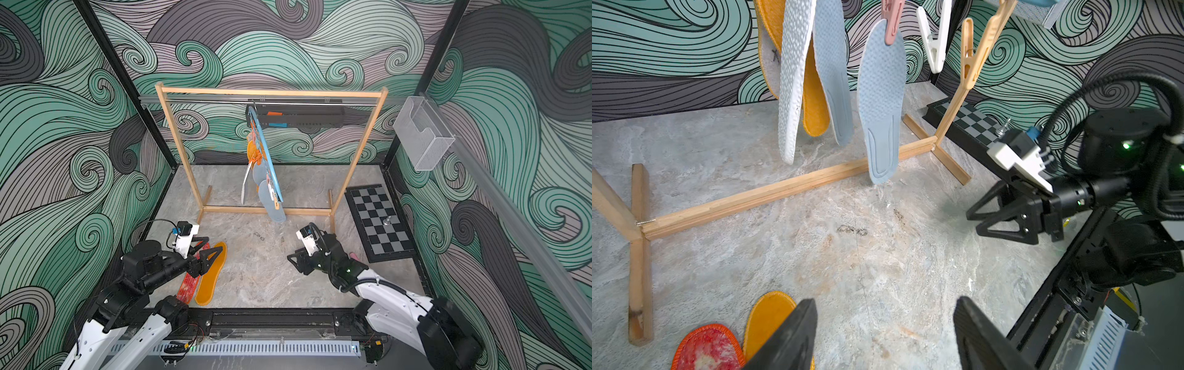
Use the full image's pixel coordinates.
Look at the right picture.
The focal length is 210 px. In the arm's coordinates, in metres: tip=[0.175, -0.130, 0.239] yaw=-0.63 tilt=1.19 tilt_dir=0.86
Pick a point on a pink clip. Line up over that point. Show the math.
Pink clip: at (891, 22)
Going straight down, the gripper lands at: (848, 353)
Error right in the picture ~ 0.000 m
Error up in the picture ~ 0.260 m
Picture right, in the arm's axes = (cos(yaw), sin(yaw)) = (cos(-0.63), sin(-0.63)) = (0.808, -0.589)
Picture up, in the arm's axes = (-sin(yaw), cos(yaw)) = (0.589, 0.808)
Move = error right * picture right + error up * picture up = 0.000 * (0.808, -0.589) + 0.260 * (0.589, 0.808) = (0.153, 0.210) m
New position = tip + move = (0.175, -0.130) + (0.153, 0.210) = (0.328, 0.080) m
Distance to move = sqrt(0.153**2 + 0.210**2) = 0.260 m
Already lined up (within 0.02 m)? 0.260 >= 0.02, so no
